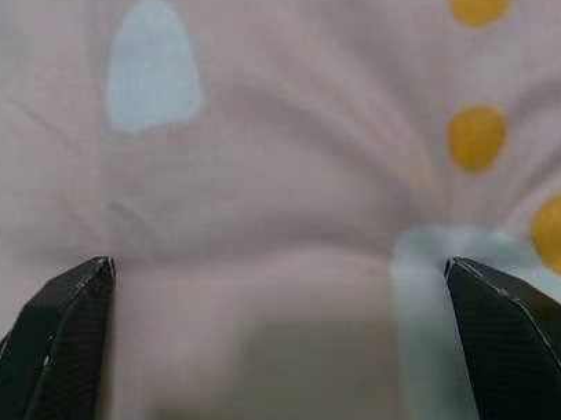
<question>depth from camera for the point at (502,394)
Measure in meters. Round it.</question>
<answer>about 0.09 m</answer>
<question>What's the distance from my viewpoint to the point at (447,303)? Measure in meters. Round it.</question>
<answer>about 0.11 m</answer>
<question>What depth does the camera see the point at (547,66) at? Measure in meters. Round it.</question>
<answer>about 0.11 m</answer>
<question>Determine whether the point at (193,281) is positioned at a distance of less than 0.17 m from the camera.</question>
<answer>yes</answer>
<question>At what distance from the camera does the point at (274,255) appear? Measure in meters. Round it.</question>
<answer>about 0.10 m</answer>
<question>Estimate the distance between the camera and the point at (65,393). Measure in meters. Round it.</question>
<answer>about 0.08 m</answer>
